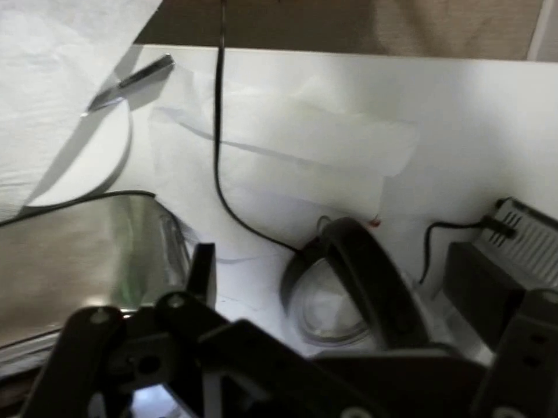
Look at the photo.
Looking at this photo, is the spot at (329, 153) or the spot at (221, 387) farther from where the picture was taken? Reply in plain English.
The spot at (329, 153) is further away.
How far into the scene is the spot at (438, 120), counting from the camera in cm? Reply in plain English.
52.4 centimetres or so.
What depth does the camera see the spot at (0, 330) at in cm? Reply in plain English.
The camera is 29.6 centimetres from the spot at (0, 330).
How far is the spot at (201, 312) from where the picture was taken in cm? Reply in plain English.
I'd say 11.1 centimetres.
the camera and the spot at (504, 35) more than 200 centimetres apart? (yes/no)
No.
